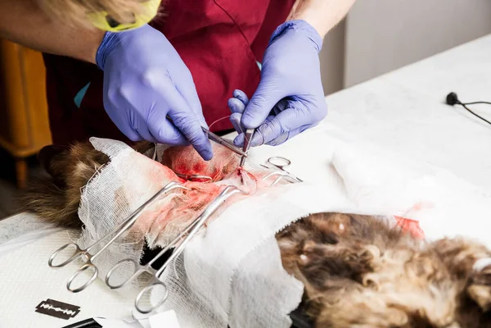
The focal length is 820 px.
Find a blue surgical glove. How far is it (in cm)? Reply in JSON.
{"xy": [151, 90], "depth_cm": 86.7}
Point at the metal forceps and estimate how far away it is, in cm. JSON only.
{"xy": [114, 236], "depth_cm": 77.0}
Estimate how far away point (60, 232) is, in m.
0.877
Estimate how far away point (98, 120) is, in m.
1.059
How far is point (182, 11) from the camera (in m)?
0.979
